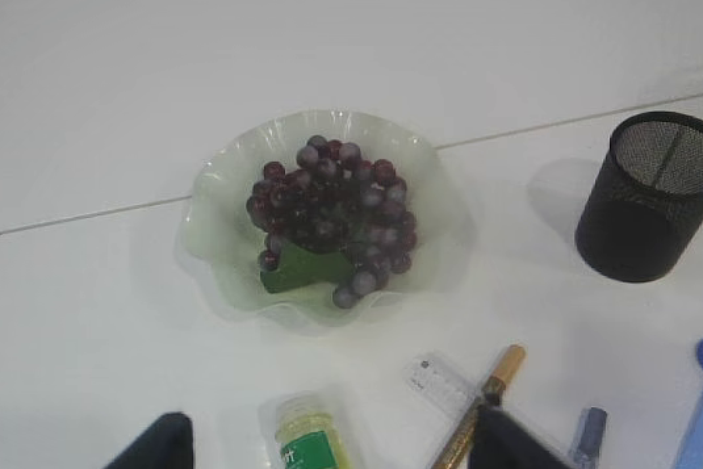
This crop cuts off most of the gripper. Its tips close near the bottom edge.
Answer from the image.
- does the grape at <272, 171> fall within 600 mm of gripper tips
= Yes
